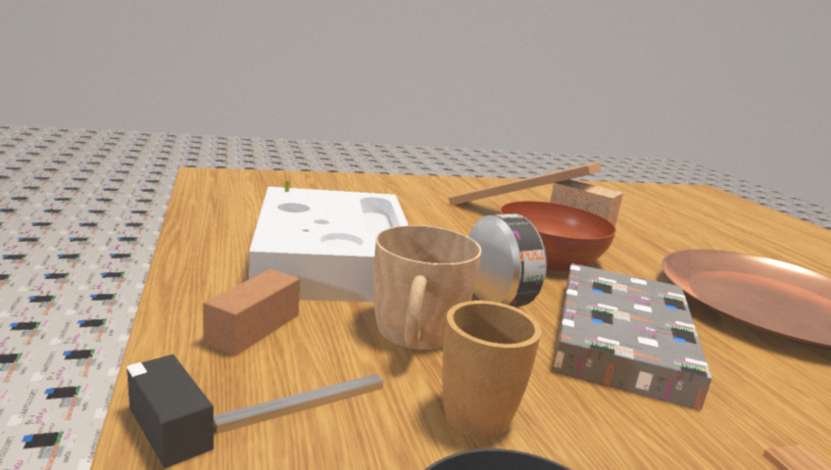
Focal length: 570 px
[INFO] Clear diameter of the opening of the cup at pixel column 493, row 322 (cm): 5.0 centimetres
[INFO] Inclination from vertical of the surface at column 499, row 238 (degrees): 0°
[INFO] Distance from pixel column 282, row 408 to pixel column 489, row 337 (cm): 13.9 centimetres
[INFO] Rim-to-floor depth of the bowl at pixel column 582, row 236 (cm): 4.2 centimetres
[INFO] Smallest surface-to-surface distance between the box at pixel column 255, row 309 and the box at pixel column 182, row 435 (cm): 5.3 centimetres
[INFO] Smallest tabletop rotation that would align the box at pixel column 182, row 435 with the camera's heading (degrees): 43°
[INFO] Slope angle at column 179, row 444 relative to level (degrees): 90°
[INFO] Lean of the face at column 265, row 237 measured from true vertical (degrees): 90°
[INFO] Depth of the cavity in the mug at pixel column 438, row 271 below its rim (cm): 7.0 centimetres
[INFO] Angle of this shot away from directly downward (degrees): 70°
